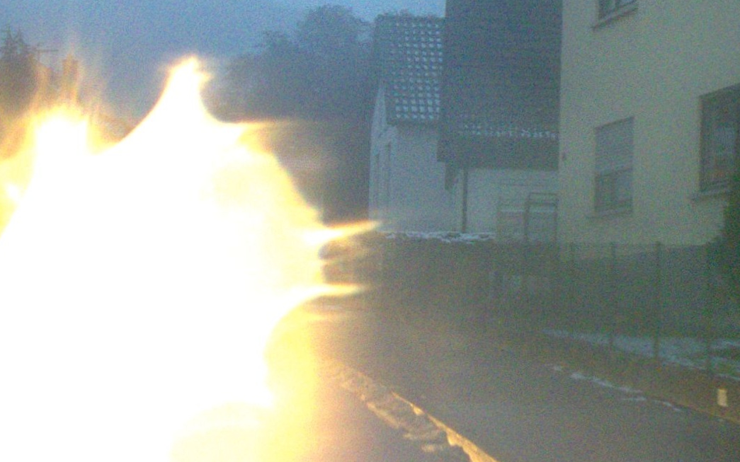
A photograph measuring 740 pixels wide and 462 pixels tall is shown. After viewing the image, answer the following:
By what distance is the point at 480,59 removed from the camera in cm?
6069

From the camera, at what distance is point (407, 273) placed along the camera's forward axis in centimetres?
4929

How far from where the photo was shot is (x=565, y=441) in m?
17.0

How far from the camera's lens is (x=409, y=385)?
21.5m

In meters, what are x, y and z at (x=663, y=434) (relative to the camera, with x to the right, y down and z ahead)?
(2.02, 1.40, 16.74)

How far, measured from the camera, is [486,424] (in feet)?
57.2

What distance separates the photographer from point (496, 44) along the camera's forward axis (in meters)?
61.0

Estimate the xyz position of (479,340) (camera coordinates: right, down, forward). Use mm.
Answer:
(1398, 1400, 31191)

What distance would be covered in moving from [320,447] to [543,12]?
4555 centimetres

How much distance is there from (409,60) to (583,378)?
157 feet

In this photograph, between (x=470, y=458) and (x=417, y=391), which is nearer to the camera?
(x=470, y=458)

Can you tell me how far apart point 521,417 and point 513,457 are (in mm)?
2909

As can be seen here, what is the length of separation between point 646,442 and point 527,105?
43323 millimetres

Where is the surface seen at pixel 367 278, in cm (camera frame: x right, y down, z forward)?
(-6, 96, 4918)

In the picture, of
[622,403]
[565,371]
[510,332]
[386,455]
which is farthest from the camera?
[510,332]

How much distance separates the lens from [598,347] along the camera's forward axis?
2454 cm

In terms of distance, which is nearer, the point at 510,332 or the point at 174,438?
the point at 174,438

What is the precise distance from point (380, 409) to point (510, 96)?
130ft

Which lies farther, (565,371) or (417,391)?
(565,371)

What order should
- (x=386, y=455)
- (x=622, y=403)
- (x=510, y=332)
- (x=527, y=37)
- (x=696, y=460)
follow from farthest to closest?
(x=527, y=37)
(x=510, y=332)
(x=622, y=403)
(x=386, y=455)
(x=696, y=460)

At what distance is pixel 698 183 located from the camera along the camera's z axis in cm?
3203

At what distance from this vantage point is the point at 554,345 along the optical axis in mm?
27013

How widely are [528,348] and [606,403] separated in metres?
8.63
